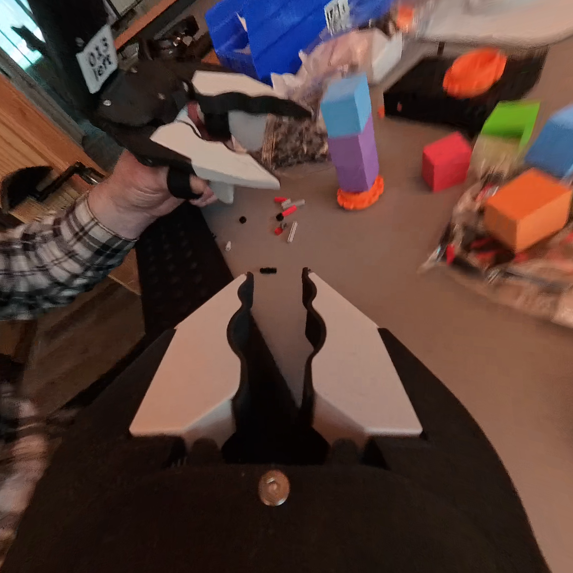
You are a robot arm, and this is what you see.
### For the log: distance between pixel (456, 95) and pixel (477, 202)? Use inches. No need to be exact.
4

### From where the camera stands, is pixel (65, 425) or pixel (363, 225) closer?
pixel (363, 225)

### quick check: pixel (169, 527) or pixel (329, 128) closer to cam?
pixel (169, 527)

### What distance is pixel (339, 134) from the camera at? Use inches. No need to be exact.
8

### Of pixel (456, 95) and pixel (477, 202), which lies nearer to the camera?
pixel (477, 202)

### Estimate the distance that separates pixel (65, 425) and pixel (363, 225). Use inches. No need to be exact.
16

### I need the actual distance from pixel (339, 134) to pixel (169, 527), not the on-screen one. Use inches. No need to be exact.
9

